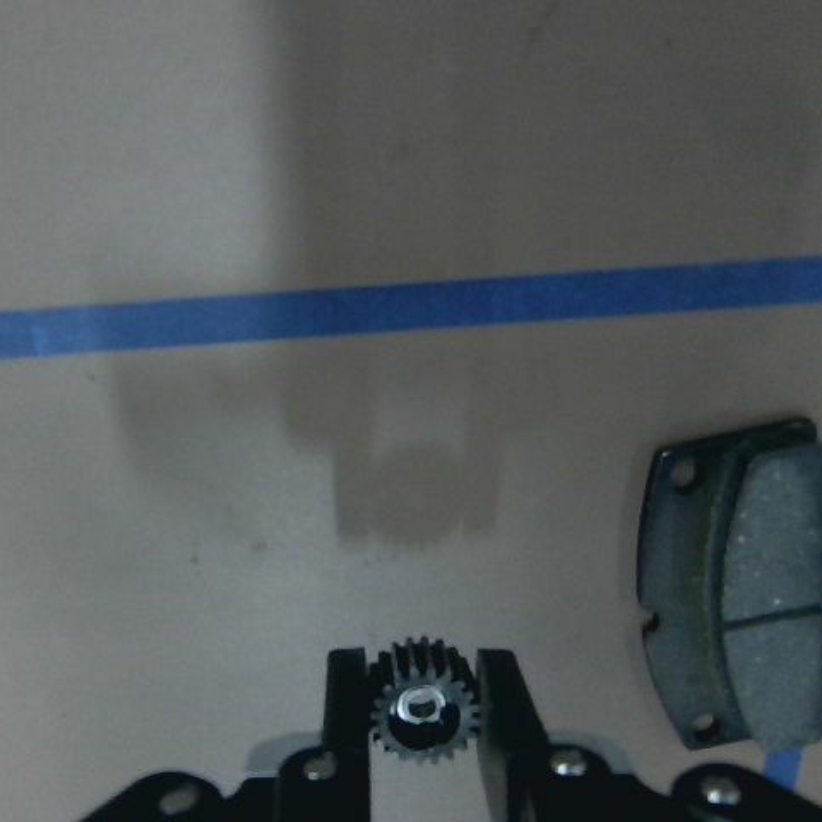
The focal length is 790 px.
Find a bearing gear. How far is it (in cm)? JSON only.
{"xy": [425, 714], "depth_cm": 13.7}
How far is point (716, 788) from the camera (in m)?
0.10
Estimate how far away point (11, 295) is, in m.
0.16
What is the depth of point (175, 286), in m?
0.16
